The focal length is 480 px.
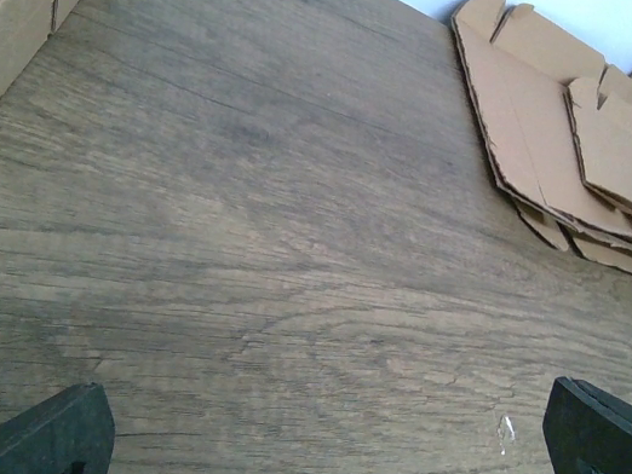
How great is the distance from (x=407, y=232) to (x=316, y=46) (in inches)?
6.86

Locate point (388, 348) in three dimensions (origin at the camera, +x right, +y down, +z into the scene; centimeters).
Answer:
(3.9, 6.0, 25.3)

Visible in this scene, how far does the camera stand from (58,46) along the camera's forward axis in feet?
0.83

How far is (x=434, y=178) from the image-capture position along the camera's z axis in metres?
0.36

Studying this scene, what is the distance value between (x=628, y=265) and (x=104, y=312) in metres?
0.44

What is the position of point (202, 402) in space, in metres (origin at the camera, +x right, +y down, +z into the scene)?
(-0.046, 0.067, 0.194)

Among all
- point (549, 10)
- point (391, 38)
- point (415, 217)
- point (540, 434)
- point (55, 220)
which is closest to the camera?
point (55, 220)

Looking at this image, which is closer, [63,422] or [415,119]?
[63,422]

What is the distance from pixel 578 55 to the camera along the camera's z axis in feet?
1.93

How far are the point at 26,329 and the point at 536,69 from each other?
60.3cm

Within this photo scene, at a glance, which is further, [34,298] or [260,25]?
[260,25]

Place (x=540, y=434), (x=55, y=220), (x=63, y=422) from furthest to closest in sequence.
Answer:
(x=540, y=434), (x=55, y=220), (x=63, y=422)

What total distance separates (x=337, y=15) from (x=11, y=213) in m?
0.33

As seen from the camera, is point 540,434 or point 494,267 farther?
point 494,267

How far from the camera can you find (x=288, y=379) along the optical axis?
0.22 metres

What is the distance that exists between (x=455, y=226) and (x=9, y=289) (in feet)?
0.89

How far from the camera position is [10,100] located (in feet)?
0.73

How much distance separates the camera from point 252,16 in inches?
14.05

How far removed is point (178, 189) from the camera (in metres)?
0.24

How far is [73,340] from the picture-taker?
18.3cm

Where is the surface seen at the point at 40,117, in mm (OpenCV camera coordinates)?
(-131, -57, 226)

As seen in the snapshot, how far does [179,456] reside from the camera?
179 mm

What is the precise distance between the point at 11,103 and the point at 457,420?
0.893 ft
